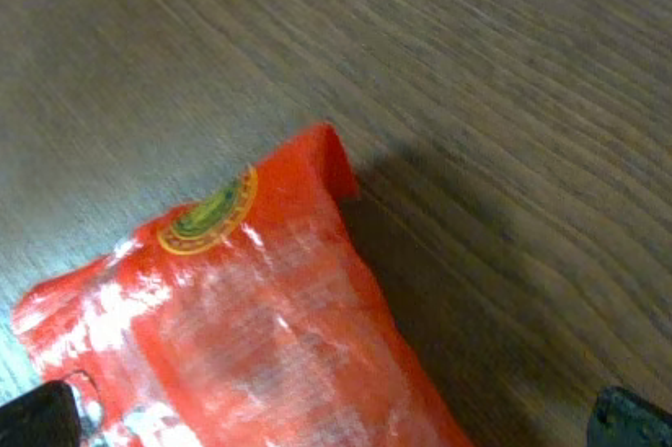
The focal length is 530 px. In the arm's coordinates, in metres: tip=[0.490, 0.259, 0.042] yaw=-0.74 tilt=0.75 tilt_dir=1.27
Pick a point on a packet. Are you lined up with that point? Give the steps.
Packet: at (255, 353)
Spot straight below the gripper: (348, 407)
Error right in the image ≈ -0.020 m
Error up in the image ≈ 0.010 m
Image right, in the arm's axes = (cos(yaw), sin(yaw)) = (cos(-0.74), sin(-0.74)) = (0.738, -0.674)
Image up, in the arm's axes = (-sin(yaw), cos(yaw)) = (0.674, 0.738)
Move = error right * image right + error up * image up = -0.020 * (0.738, -0.674) + 0.010 * (0.674, 0.738) = (-0.008, 0.021) m
Goal = tip + move = (0.490, 0.259) + (-0.008, 0.021) = (0.482, 0.280) m
Distance to move = sqrt((-0.008)^2 + 0.021^2) = 0.022 m
Lined up (within 0.02 m)? 0.022 >= 0.02, so no
